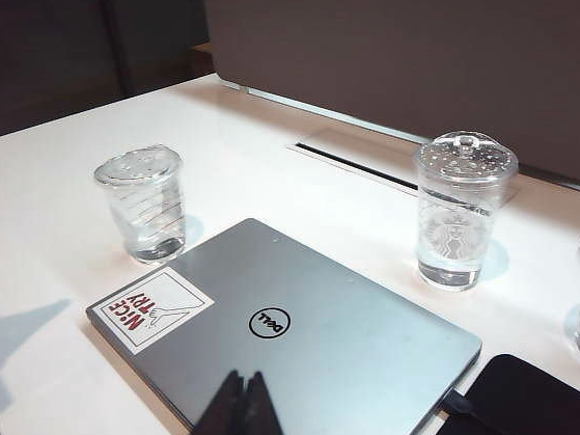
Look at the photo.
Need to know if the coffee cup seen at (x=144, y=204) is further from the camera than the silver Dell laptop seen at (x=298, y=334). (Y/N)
Y

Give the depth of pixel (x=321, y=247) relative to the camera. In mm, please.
about 591 mm

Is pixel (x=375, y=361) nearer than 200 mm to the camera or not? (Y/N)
N

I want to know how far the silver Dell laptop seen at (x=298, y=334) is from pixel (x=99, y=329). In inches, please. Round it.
about 8 in

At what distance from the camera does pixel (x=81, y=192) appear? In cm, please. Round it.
about 75 cm

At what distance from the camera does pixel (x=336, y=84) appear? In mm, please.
about 897 mm

